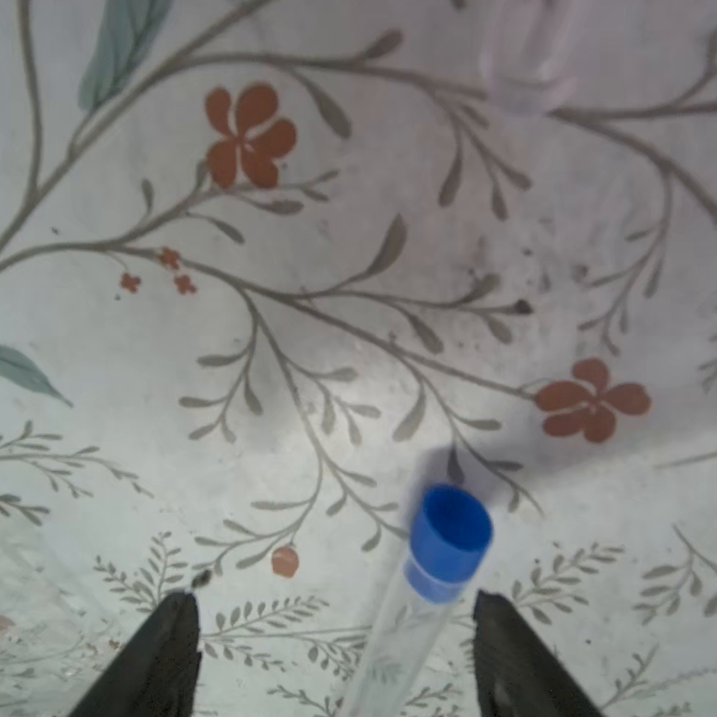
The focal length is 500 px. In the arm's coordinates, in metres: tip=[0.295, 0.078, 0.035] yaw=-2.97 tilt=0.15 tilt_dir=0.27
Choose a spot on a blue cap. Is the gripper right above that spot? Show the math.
Blue cap: at (451, 535)
Going straight down, the gripper lands at: (345, 520)
Offset right in the picture ≈ 0.023 m
Offset up in the picture ≈ 0.009 m (as if seen from straight overhead; perspective puts the point's pixel below the landing spot)
Picture right, in the arm's axes = (cos(yaw), sin(yaw)) = (cos(-2.97), sin(-2.97)) = (-0.985, -0.171)
Picture up, in the arm's axes = (-sin(yaw), cos(yaw)) = (0.171, -0.985)
Move = offset right × picture right + offset up × picture up = 0.023 × (-0.985, -0.171) + 0.009 × (0.171, -0.985) = (-0.021, -0.013) m
Goal = tip + move = (0.295, 0.078) + (-0.021, -0.013) = (0.274, 0.065) m
Distance to move = √((-0.021)² + (-0.013)²) = 0.025 m
Lined up (within 0.02 m)? 0.025 ≥ 0.02, so no
